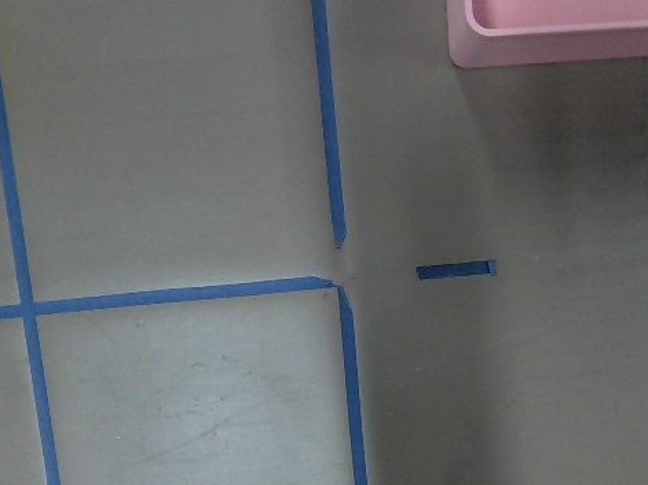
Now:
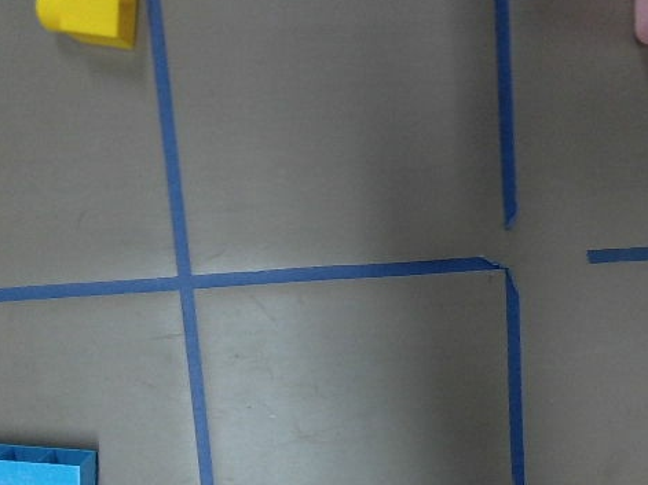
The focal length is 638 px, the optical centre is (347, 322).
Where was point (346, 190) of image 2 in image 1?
[178, 216]
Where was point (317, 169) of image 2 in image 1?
[149, 197]
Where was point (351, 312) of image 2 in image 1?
[190, 333]
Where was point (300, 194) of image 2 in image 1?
[135, 221]
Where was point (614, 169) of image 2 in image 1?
[436, 189]
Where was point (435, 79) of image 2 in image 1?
[258, 108]
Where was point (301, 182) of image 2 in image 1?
[135, 209]
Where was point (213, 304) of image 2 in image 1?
[56, 329]
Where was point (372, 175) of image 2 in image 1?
[203, 200]
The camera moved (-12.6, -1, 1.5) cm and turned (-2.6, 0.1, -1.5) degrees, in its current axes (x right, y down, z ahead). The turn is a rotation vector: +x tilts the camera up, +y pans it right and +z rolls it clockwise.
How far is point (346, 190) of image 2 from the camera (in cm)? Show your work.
In image 1: (178, 216)
Lens distortion: small
With the camera's turn undone = (178, 216) rotated by (2.6, -0.1, 1.5) degrees = (179, 181)
Parallax in x = 179 - 346 = -167 px
Pixels from centre = 179 - 347 = -168 px
Depth = (focal length × move right - pixels from centre × move ahead) / parallax = (638 × (-12.6) - (-168) × 1.5) / (-167) = (-8038.8 - (-252)) / (-167) = -7786.8 / (-167) = 46.6 cm
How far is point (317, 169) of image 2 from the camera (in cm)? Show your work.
In image 1: (149, 197)
Lens distortion: small
With the camera's turn undone = (149, 197) rotated by (2.6, -0.1, 1.5) degrees = (150, 161)
Parallax in x = 150 - 317 = -167 px
Pixels from centre = 150 - 347 = -197 px
Depth = (focal length × move right - pixels from centre × move ahead) / parallax = (638 × (-12.6) - (-197) × 1.5) / (-167) = (-8038.8 - (-295.5)) / (-167) = -7743.3 / (-167) = 46.4 cm
